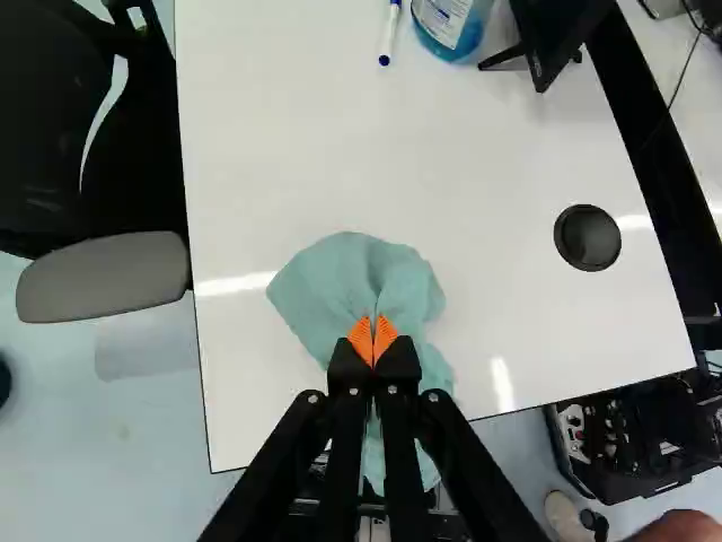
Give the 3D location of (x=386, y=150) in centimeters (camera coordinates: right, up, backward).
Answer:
(1.9, 17.5, -36.0)

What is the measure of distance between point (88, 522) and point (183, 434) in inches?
20.09

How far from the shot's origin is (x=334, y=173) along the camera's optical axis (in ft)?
1.16

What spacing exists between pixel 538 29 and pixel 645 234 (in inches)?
11.37

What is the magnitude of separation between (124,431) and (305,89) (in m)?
1.40

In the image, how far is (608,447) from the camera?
2.878 feet

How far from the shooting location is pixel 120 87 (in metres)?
0.60

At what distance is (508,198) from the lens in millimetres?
354

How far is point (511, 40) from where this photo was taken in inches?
15.38

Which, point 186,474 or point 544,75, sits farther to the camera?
point 186,474

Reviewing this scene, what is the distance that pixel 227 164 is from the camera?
0.36 m

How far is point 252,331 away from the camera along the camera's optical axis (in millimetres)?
325

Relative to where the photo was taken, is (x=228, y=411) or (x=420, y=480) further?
(x=228, y=411)

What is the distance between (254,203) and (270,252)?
0.07m

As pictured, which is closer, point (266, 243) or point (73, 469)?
point (266, 243)

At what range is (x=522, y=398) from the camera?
1.044 ft

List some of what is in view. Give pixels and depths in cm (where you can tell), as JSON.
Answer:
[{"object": "white desk", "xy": [339, 158], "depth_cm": 35.8}, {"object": "marker", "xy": [389, 32], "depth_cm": 37.2}, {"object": "blue bottle", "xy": [455, 25], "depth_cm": 33.2}, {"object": "bunched green towel", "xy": [350, 277]}, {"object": "black stand", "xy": [547, 34], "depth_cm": 29.8}]

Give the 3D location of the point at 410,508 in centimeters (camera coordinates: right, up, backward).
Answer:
(1.2, -7.0, -8.3)
